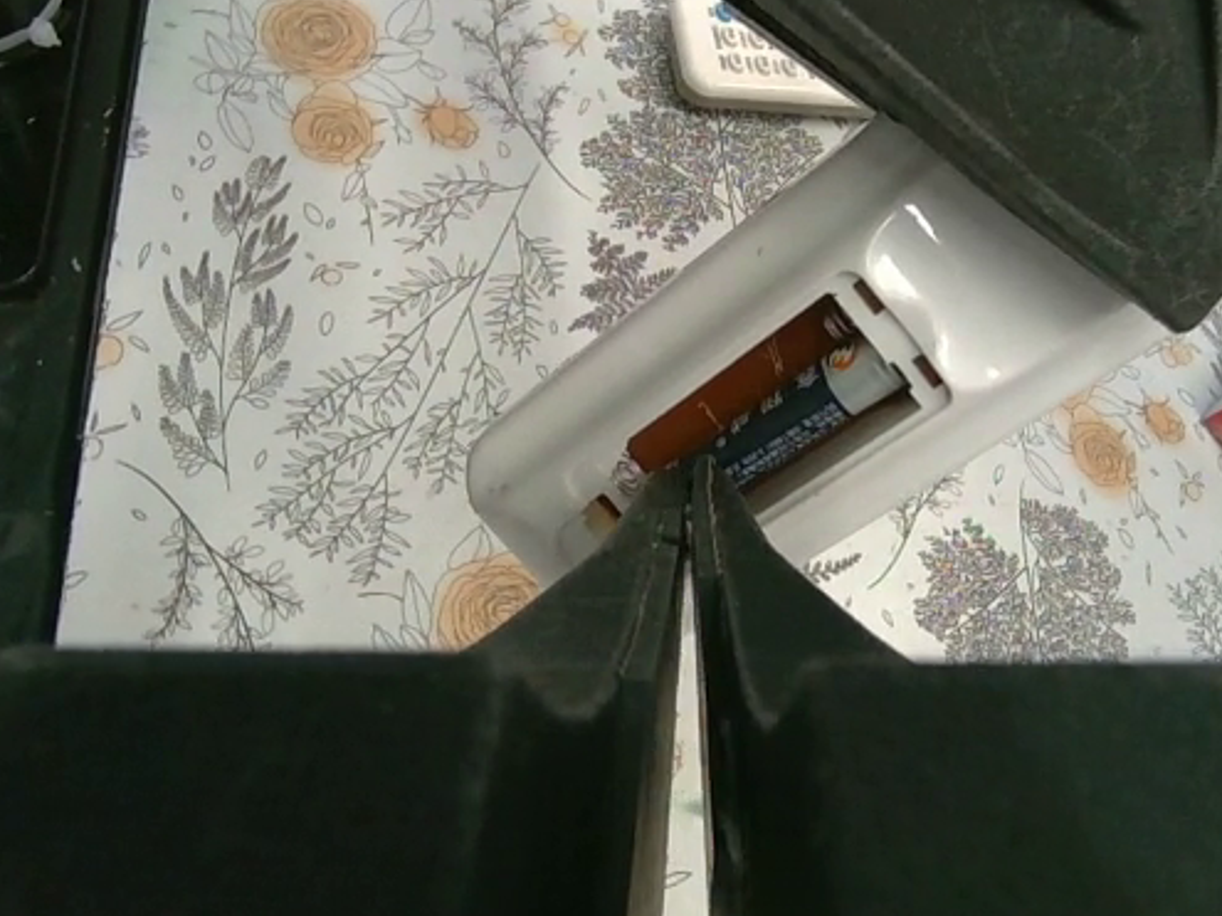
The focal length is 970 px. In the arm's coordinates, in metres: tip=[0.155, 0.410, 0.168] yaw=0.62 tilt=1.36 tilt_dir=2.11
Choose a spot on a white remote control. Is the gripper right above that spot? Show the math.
White remote control: pixel (727, 65)
Spot straight below the gripper: (523, 663)
Offset right in the image ≈ 0.055 m
Offset up in the image ≈ 0.220 m
Image right, in the arm's axes = (cos(yaw), sin(yaw)) = (cos(0.62), sin(0.62)) = (0.814, 0.581)
Image up, in the arm's axes = (-sin(yaw), cos(yaw)) = (-0.581, 0.814)
Move = offset right × image right + offset up × image up = 0.055 × (0.814, 0.581) + 0.220 × (-0.581, 0.814) = (-0.083, 0.211) m
New position = tip + move = (0.155, 0.410) + (-0.083, 0.211) = (0.072, 0.621) m
Distance to move = √((-0.083)² + 0.211²) = 0.227 m
Lined up (within 0.02 m)? 0.227 ≥ 0.02, so no
